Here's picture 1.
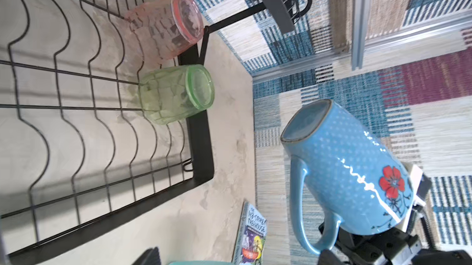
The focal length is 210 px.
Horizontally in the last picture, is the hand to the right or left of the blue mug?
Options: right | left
left

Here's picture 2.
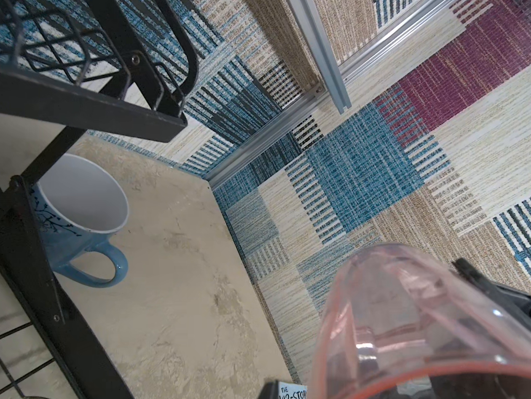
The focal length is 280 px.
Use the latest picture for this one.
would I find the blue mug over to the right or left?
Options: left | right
left

